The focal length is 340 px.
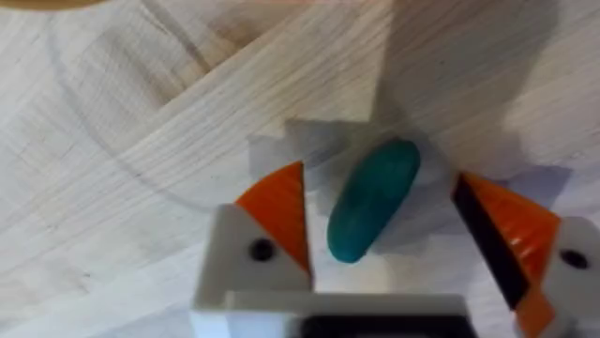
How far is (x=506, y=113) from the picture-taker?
0.173 m

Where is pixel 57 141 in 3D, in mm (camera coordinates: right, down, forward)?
(-156, -20, 222)

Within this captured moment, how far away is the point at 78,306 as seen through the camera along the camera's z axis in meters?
0.325

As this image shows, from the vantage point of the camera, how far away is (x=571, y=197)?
0.633 feet

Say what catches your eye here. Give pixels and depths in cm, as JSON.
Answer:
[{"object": "cucumber", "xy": [374, 199], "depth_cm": 17.6}]

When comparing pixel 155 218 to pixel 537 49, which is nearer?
pixel 537 49

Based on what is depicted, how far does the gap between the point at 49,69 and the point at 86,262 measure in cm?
16.6

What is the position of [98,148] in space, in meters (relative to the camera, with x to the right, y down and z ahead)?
(-0.129, -0.015, 0.221)

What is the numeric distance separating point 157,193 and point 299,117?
11.6cm

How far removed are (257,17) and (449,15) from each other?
88 millimetres

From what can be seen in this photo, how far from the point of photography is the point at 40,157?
9.10 inches

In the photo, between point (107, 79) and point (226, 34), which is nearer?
point (226, 34)

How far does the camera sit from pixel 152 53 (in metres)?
0.182

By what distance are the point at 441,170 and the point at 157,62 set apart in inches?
6.62

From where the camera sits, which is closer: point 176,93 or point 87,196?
point 176,93

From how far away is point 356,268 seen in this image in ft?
0.809

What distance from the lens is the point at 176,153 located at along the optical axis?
214 mm

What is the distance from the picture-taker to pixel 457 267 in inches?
9.15
